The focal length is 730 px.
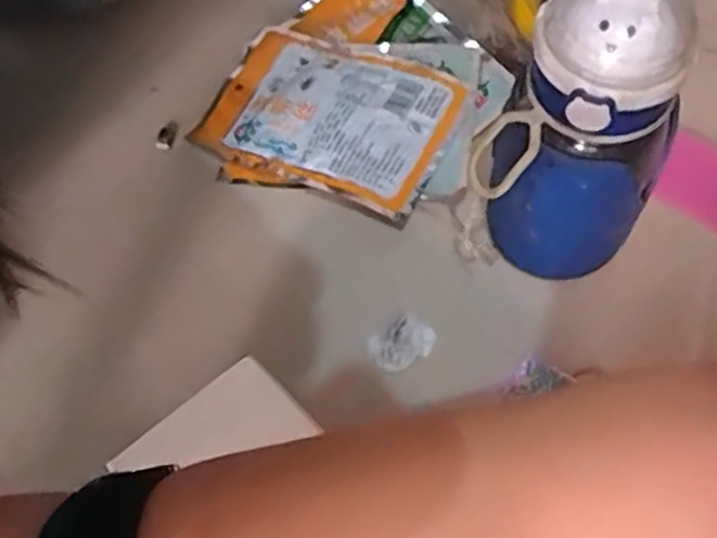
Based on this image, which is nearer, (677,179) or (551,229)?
(551,229)

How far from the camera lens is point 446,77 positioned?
52.4 cm

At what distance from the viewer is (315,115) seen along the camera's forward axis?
0.518 metres

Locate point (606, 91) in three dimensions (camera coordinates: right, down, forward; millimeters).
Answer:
(111, -78, 329)

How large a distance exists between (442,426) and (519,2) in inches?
16.89

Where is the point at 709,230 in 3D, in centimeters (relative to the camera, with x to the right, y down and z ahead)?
(23.3, -2.5, 47.6)

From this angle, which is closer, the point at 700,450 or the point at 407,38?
the point at 700,450

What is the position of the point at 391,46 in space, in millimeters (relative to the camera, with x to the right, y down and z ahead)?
(25, -160, 549)

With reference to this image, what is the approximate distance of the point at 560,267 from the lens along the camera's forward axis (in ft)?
1.491

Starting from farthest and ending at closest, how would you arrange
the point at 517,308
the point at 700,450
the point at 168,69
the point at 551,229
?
the point at 168,69 > the point at 517,308 > the point at 551,229 > the point at 700,450

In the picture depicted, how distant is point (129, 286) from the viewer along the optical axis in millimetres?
467

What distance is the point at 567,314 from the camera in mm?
454

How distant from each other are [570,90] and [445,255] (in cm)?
17.0

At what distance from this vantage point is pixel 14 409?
36.0 centimetres

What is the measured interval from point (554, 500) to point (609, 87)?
225 millimetres

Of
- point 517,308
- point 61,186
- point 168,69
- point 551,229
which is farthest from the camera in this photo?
point 168,69

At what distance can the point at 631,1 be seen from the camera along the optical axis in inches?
12.90

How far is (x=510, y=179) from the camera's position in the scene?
372mm

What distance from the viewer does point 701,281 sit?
0.455 meters

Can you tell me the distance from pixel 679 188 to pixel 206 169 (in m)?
0.332

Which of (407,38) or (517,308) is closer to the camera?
(517,308)

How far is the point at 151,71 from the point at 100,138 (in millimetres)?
72

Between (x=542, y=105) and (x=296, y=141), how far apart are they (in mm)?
198
